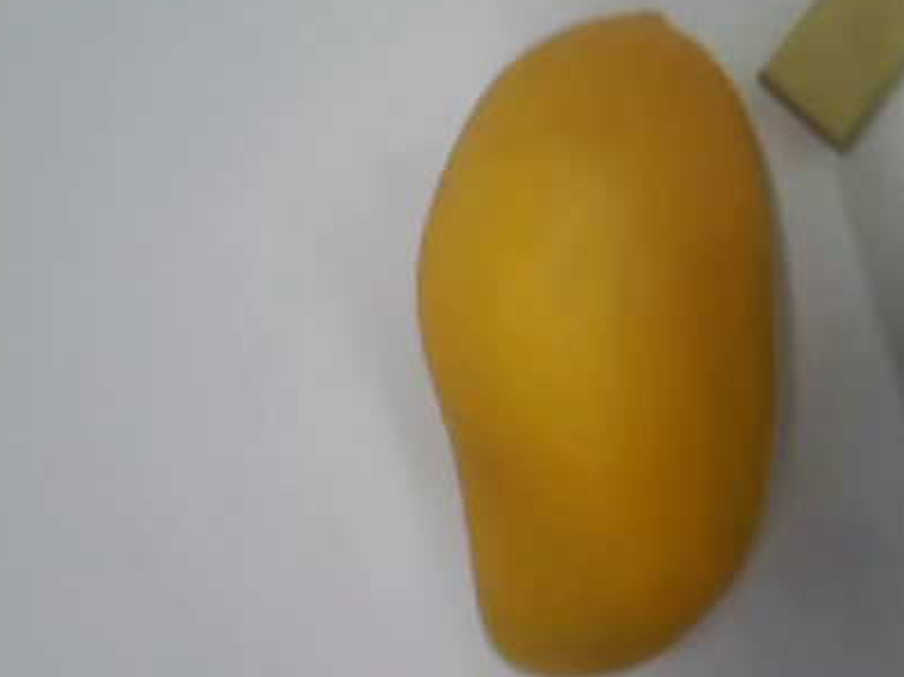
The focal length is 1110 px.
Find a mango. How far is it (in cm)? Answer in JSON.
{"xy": [600, 339], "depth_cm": 17.7}
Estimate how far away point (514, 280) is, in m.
0.18
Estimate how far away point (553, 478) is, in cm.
18.6
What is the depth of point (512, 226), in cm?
17.9
